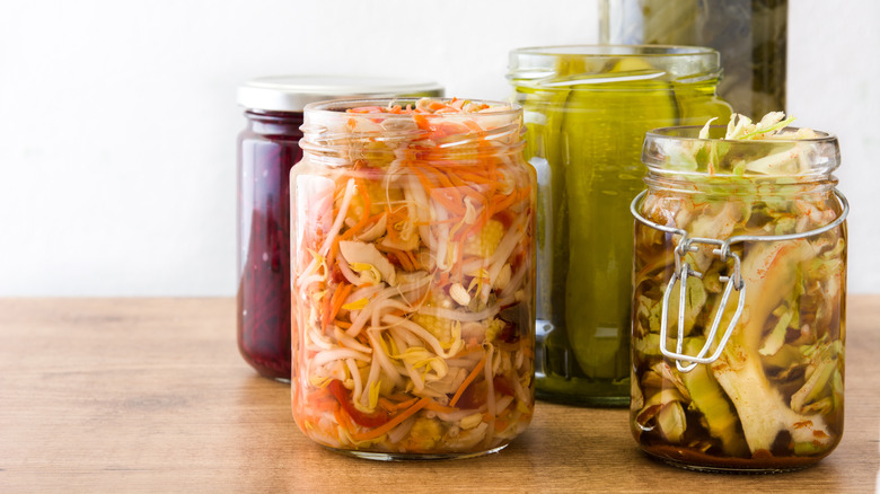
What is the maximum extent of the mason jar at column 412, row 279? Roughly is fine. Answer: 14 cm
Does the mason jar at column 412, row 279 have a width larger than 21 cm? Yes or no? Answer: No
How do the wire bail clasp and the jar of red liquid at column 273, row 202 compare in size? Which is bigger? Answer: The jar of red liquid
